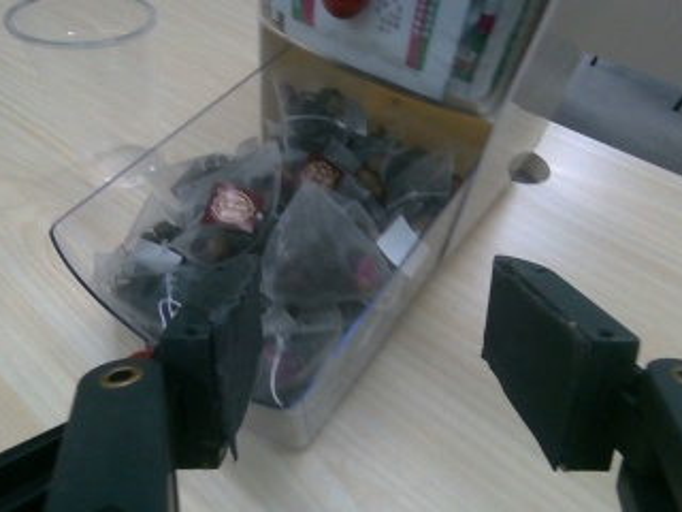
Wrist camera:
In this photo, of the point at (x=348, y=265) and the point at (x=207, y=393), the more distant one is the point at (x=348, y=265).
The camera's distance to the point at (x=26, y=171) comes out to 284 millimetres.
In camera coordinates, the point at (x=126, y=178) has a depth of 194 millimetres.
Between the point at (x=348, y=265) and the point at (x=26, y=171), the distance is 229 millimetres.
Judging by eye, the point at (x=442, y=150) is 222 millimetres from the camera.
